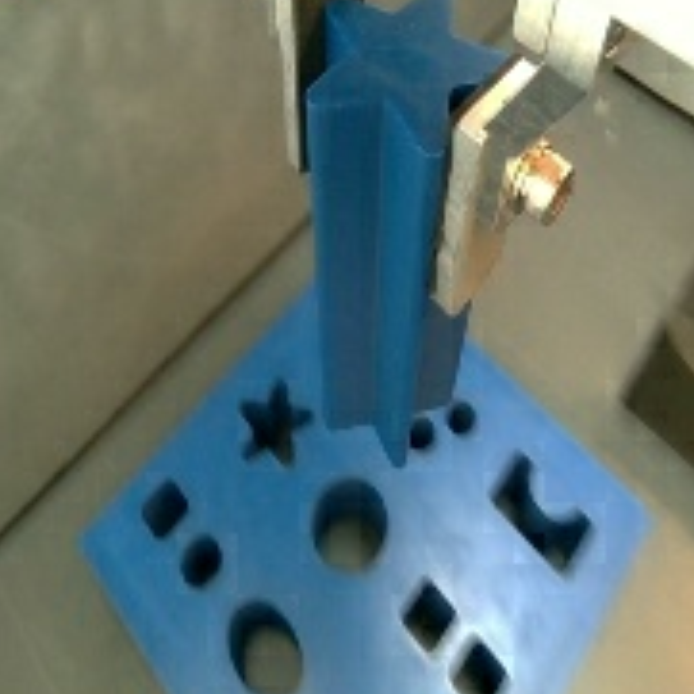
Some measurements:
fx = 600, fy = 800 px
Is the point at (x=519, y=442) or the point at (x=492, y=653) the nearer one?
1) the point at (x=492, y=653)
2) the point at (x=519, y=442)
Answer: 1
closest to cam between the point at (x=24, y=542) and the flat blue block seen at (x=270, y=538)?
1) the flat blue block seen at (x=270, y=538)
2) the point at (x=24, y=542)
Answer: 1
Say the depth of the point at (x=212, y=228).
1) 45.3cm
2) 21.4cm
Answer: 1
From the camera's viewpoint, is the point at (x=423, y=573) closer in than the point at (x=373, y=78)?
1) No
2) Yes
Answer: 1
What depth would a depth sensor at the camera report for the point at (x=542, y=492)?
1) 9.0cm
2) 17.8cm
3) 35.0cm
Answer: 3
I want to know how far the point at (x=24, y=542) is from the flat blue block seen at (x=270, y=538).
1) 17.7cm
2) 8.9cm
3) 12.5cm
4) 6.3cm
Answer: 1
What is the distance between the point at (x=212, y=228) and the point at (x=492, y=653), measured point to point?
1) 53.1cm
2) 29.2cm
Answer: 2
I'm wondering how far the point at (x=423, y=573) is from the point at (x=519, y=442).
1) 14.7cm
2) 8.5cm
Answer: 2
